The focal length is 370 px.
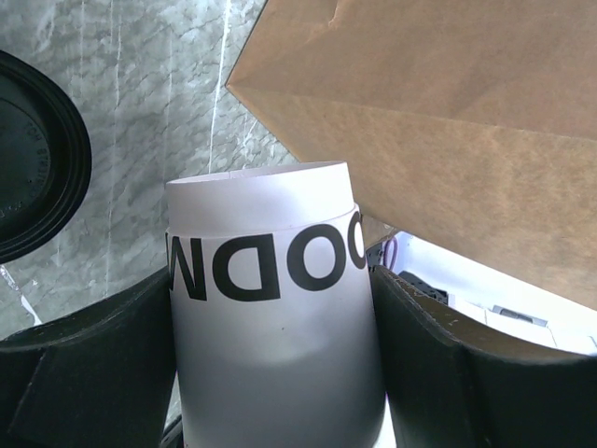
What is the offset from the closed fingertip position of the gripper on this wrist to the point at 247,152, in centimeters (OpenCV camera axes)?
(-3.5, -7.9, 15.4)

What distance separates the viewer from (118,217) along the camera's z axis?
224mm

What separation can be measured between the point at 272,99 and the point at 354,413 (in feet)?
0.66

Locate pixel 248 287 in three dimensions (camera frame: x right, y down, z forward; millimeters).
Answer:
(-13, 16, 95)

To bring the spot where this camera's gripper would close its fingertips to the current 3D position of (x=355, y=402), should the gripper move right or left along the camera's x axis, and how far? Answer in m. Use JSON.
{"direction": "right", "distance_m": 0.023}

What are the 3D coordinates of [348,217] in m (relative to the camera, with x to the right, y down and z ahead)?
(0.015, -0.003, 0.107)

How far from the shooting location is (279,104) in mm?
247

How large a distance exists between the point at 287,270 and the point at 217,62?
207 mm

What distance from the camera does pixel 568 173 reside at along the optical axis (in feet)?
0.56

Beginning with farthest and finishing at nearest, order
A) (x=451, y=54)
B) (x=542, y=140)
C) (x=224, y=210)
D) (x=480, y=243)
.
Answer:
1. (x=480, y=243)
2. (x=451, y=54)
3. (x=542, y=140)
4. (x=224, y=210)

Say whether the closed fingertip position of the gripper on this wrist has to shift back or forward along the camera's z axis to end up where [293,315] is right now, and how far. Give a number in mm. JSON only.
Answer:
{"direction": "back", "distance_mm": 52}

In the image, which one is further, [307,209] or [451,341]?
[307,209]

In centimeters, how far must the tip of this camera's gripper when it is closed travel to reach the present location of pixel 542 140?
12.8

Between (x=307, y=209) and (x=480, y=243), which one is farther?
(x=480, y=243)

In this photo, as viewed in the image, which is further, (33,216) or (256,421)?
(33,216)

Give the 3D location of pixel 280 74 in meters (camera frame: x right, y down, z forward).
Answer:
(-0.011, -0.101, 0.241)

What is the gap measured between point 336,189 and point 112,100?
6.32 inches

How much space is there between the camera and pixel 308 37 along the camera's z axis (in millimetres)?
242

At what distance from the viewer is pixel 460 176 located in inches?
8.63

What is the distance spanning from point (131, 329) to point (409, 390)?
0.07 m

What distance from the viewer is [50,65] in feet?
0.56

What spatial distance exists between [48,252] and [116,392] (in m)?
0.15

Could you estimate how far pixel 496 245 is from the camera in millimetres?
284

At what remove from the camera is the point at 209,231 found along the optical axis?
9.6 centimetres

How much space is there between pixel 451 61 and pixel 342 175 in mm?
124

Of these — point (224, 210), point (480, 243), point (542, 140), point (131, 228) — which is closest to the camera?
point (224, 210)

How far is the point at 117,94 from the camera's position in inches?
7.94
